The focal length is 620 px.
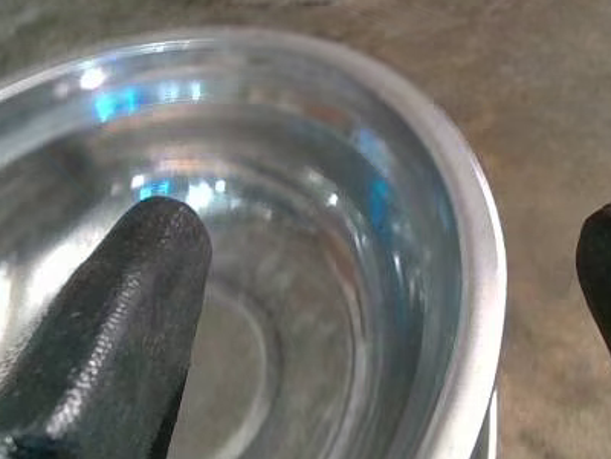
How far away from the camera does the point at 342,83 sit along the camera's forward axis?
154mm

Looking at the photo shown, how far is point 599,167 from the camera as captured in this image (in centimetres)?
18.2

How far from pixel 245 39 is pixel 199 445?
0.105 m

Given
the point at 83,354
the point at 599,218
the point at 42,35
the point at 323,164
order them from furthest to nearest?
the point at 42,35
the point at 323,164
the point at 599,218
the point at 83,354

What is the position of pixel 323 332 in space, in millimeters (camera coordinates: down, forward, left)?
(26, 164, -5)

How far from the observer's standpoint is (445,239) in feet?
0.406

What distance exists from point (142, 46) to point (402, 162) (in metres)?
0.083

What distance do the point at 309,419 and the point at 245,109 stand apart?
83 millimetres

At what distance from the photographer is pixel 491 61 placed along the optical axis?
224 millimetres

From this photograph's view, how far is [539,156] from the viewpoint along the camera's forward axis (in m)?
0.190

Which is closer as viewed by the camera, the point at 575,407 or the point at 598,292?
the point at 598,292

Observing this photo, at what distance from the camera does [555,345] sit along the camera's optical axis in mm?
151

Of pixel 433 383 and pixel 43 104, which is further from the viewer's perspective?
pixel 43 104

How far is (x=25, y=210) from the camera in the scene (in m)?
0.174

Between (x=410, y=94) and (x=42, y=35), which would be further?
(x=42, y=35)

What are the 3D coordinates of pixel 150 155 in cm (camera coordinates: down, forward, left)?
(-2.2, 18.2, 4.5)

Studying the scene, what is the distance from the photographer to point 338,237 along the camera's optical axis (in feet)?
0.568

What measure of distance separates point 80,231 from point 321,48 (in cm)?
8.6

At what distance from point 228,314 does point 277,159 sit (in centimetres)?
4.4

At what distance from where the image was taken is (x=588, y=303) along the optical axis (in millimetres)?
99

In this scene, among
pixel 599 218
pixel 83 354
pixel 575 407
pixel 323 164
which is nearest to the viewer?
pixel 83 354

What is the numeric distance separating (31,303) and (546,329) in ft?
0.447

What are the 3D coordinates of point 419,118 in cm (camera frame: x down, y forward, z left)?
(-2.5, 13.8, -2.6)
